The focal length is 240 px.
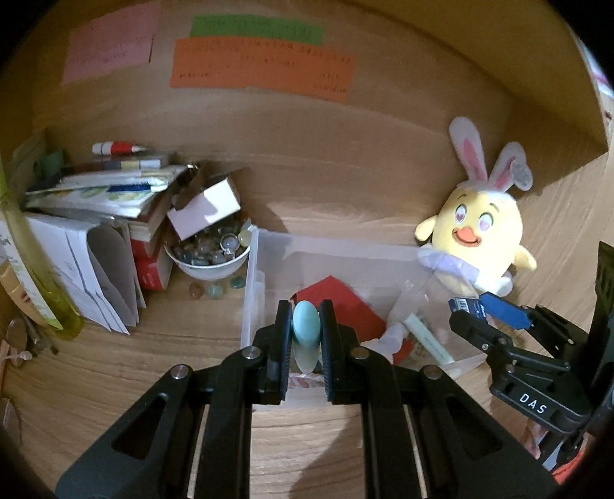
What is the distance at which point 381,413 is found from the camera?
0.047 m

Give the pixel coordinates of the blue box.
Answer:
[469,308]

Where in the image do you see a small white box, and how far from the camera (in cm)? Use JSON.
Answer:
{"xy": [205, 209], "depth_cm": 21.5}

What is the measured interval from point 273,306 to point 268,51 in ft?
0.943

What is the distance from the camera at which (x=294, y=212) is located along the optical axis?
0.326 m

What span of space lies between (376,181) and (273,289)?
20.7 cm

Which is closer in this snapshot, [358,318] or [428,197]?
[358,318]

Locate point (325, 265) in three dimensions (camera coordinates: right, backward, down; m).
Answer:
(0.022, -0.272, 0.019)

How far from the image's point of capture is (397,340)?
0.618 feet

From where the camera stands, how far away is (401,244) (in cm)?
40.7

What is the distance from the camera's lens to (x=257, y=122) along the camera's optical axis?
0.239 meters

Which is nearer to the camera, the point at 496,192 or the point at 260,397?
the point at 260,397

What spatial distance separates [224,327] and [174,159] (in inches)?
8.10

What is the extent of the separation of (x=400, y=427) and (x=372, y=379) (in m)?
0.020

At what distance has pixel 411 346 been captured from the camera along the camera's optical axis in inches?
8.34

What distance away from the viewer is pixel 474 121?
27.0cm

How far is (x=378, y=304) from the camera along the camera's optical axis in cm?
28.9

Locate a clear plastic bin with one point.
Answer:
[251,269]

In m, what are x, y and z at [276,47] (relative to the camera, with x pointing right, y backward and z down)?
(-0.032, -0.185, -0.217)

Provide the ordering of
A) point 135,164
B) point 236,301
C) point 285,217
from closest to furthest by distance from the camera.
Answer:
point 135,164, point 236,301, point 285,217
